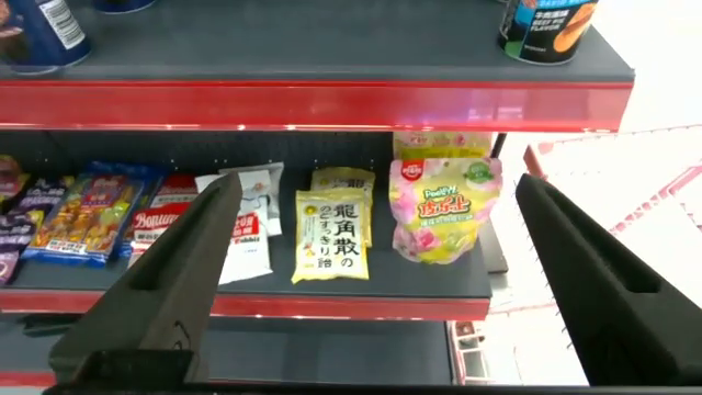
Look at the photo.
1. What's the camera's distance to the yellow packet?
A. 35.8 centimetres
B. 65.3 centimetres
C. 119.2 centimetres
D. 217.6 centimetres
B
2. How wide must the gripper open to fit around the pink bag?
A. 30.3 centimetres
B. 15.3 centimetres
B
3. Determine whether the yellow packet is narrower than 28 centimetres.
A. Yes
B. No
A
